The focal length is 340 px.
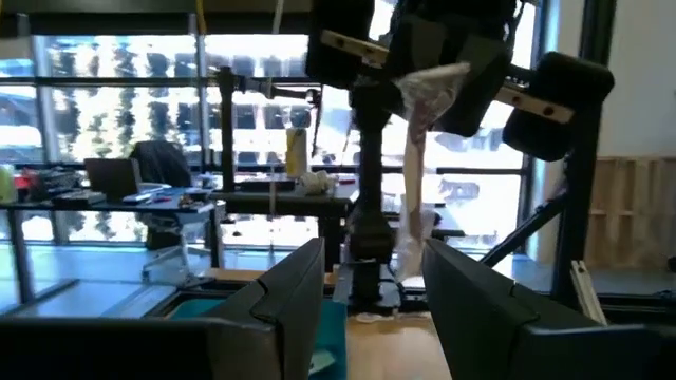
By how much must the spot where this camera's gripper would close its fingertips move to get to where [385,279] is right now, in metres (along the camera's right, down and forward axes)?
(0.079, 0.154, 0.582)

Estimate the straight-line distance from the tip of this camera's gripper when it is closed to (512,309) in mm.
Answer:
52

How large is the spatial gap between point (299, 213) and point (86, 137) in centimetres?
345.3

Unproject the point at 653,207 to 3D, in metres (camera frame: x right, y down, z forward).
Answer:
(2.776, 0.124, 3.009)

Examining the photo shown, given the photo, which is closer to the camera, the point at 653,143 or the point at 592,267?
the point at 653,143

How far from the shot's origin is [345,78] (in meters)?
0.256

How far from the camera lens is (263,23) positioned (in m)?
3.121

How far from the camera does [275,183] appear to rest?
1117 mm

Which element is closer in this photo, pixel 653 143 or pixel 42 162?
pixel 653 143

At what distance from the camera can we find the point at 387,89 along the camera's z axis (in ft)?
0.747

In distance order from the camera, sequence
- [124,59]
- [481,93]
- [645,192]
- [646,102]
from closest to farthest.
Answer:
[481,93], [646,102], [645,192], [124,59]

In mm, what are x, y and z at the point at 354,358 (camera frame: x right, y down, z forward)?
(20, 243, 501)

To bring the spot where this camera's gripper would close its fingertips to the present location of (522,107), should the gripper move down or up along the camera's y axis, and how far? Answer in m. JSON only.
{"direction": "up", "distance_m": 0.075}

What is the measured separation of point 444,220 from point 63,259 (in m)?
3.639

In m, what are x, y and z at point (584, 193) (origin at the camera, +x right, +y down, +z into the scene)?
(0.419, 0.000, 0.583)

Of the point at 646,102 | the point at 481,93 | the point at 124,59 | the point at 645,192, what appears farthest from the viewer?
the point at 124,59

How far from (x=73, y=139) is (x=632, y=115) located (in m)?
5.129

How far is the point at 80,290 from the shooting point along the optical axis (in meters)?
2.594

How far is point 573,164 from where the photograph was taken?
0.580 meters

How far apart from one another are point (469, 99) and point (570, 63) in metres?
0.066

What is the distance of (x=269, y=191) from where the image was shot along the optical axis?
109.1 centimetres

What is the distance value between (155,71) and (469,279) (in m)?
3.874

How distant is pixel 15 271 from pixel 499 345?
3224mm

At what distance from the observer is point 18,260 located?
2.289 m

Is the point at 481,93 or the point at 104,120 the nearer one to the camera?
the point at 481,93

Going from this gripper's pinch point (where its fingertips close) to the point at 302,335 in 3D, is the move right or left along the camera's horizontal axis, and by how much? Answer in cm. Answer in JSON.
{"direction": "left", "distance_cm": 1.8}

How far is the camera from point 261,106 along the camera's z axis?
3.167m
